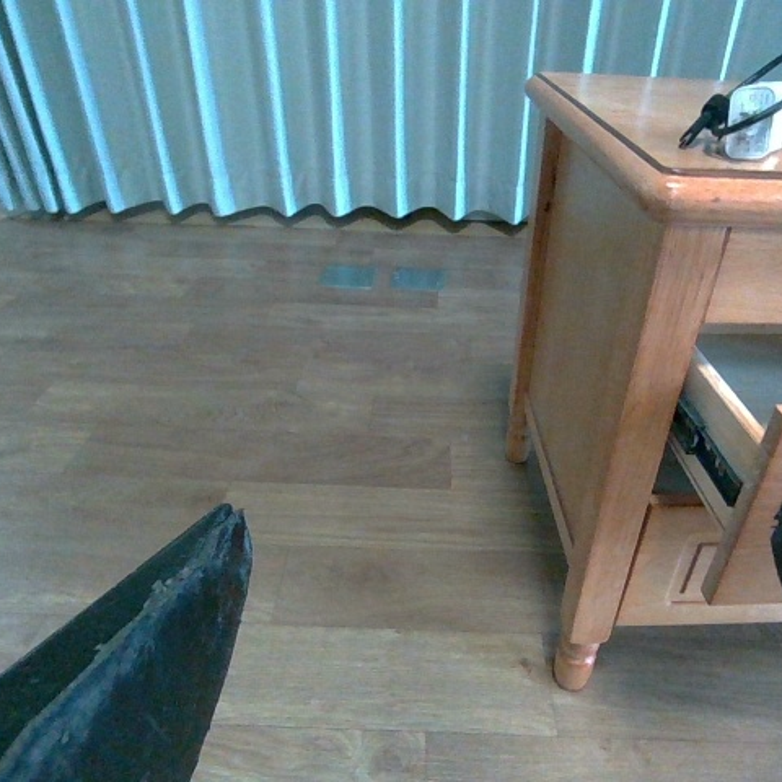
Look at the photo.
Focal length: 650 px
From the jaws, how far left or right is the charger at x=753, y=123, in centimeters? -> Right 16.0 centimeters
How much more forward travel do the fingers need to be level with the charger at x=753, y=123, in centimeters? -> 30.1 centimeters
